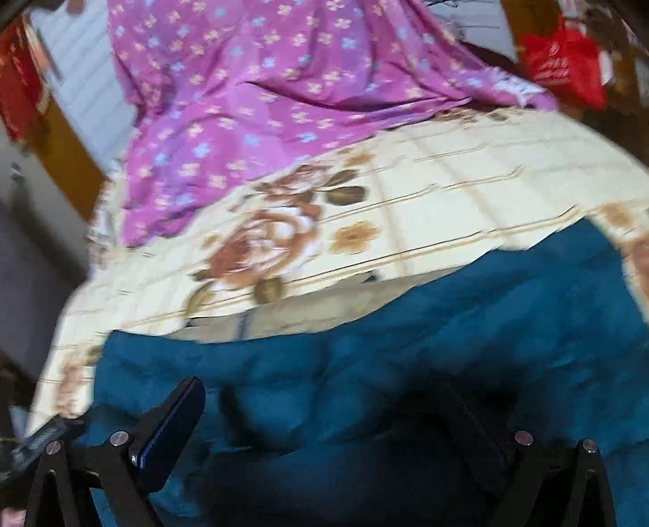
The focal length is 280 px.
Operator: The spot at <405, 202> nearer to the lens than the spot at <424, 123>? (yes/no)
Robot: yes
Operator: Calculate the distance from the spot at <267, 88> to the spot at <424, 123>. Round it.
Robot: Roughly 17 inches in a straight line.
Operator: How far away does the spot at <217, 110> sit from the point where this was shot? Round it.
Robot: 23 inches.
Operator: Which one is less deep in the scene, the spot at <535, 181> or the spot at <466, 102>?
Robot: The closer one is the spot at <535, 181>.
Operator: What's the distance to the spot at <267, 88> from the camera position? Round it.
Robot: Depth: 26 inches.
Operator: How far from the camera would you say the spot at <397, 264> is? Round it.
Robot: It's 10 inches away.
